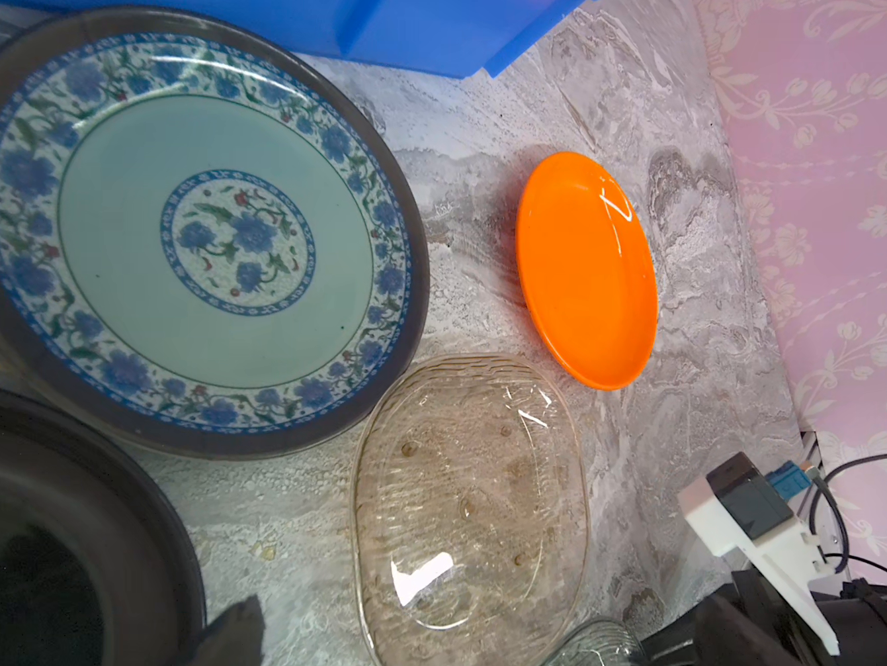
Question: Going by the picture, should the teal plate at pixel (205, 233) be shifted right or left to make it more off-centre?
Answer: left

Question: Between the teal plate at pixel (205, 233) and the image centre, which has the smaller pixel x-coordinate, the centre or the object?
Answer: the object

